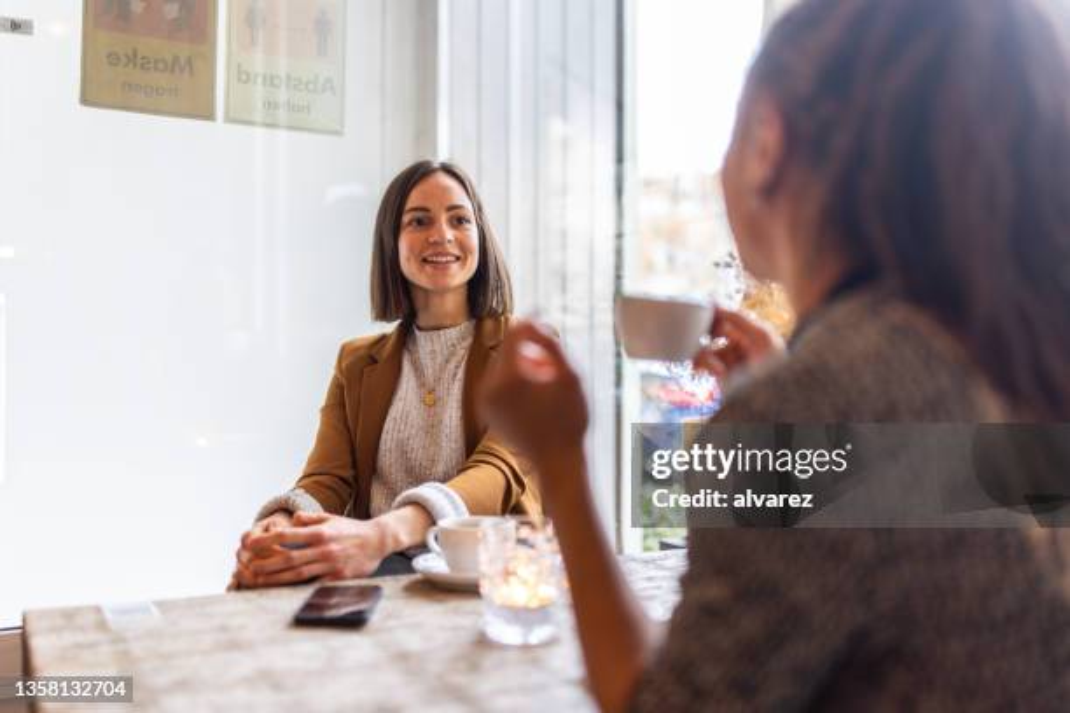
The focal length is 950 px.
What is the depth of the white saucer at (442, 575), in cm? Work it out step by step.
Opposite edges: (416, 556), (476, 592)
Real size ≈ 8.3 cm
Size in the image = √((476 − 416)² + (592 − 556)²) = 70 px
Distance from the camera = focal length × real size / size in the image = 950 × 8.3 / 70 = 112.6 cm
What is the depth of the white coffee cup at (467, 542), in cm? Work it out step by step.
Opposite edges: (431, 547), (499, 516)
Real size ≈ 8.9 cm
Size in the image = √((499 − 431)² + (547 − 516)²) = 75 px
Distance from the camera = focal length × real size / size in the image = 950 × 8.9 / 75 = 112.7 cm
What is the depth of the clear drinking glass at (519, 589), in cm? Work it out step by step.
Opposite edges: (519, 518), (519, 646)
Real size ≈ 12.8 cm
Size in the image = 646 − 518 = 128 px
Distance from the camera = focal length × real size / size in the image = 950 × 12.8 / 128 = 95.0 cm
